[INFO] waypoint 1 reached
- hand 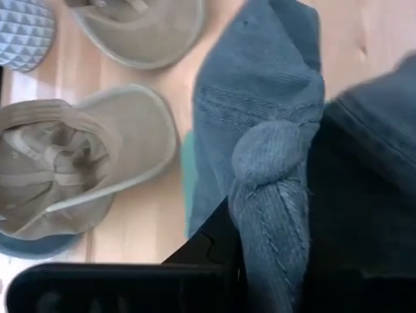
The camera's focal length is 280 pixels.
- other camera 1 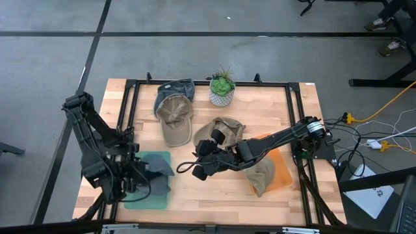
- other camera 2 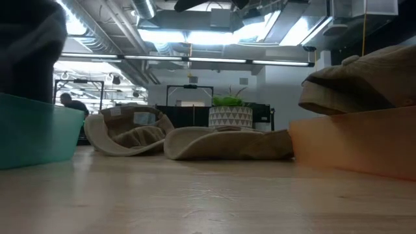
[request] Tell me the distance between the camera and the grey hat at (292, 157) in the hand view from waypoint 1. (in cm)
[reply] 7.1
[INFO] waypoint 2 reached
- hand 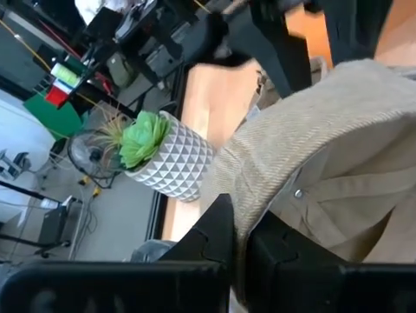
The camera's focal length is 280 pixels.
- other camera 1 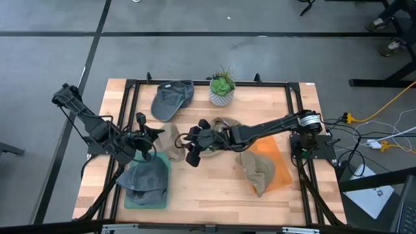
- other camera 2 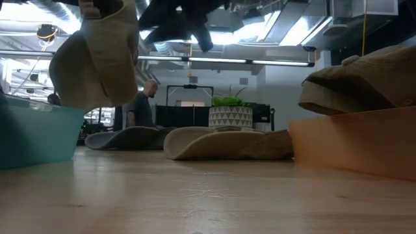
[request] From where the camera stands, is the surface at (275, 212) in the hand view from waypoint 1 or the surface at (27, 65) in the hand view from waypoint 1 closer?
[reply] surface at (275, 212) in the hand view from waypoint 1
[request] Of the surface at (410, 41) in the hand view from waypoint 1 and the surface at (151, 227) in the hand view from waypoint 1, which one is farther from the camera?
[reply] surface at (151, 227) in the hand view from waypoint 1
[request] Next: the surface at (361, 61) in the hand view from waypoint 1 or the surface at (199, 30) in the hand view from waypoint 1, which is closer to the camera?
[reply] surface at (361, 61) in the hand view from waypoint 1
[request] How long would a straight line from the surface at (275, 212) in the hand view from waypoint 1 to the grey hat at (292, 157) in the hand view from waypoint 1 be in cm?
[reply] 1.5
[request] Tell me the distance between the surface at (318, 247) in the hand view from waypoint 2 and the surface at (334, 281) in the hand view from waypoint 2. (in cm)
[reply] 2.9
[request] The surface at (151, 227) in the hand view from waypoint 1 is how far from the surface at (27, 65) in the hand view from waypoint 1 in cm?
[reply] 36.0
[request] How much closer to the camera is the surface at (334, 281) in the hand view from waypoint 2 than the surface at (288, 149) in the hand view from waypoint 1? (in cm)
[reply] 3.2
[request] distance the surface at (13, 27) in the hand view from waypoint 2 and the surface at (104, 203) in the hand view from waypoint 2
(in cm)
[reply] 283.1
